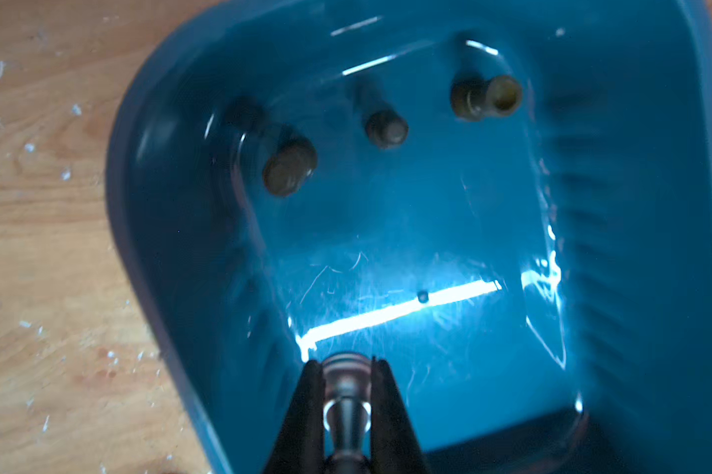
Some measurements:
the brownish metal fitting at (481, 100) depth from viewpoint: 124 millimetres
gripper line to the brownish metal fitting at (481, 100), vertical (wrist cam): 59 millimetres up
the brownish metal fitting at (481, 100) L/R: right
